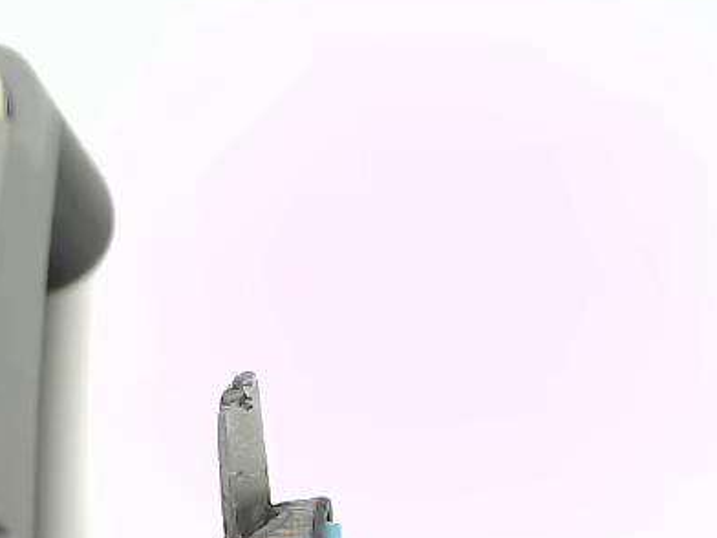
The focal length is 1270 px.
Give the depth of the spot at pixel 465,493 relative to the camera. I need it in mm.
285 mm
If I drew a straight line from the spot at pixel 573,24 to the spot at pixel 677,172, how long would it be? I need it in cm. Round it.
5 cm
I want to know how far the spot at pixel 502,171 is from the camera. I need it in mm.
318 mm
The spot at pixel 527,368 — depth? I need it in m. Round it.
0.29 m
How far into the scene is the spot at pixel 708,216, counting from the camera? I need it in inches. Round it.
12 in
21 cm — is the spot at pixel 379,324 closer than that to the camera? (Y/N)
N
